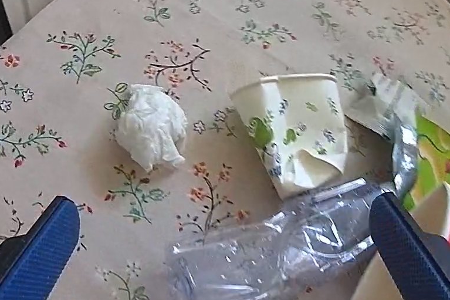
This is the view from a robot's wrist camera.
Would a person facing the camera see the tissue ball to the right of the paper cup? Yes.
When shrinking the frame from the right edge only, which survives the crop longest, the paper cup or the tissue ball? The tissue ball.
